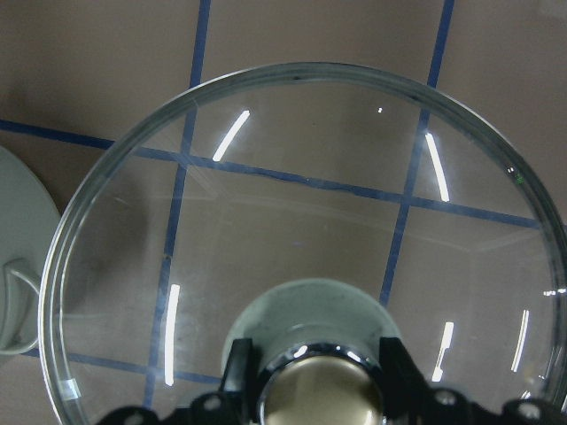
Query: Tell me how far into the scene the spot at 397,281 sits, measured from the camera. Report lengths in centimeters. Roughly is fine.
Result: 45 centimeters
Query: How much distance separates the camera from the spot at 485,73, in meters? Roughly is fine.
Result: 0.41 meters
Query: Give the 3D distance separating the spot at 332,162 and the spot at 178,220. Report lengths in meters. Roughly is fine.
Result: 0.16 meters
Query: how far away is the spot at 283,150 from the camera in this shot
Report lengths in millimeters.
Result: 406 millimeters
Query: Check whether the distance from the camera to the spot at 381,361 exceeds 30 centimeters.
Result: No
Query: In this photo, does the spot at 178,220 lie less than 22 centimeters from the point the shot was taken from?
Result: No
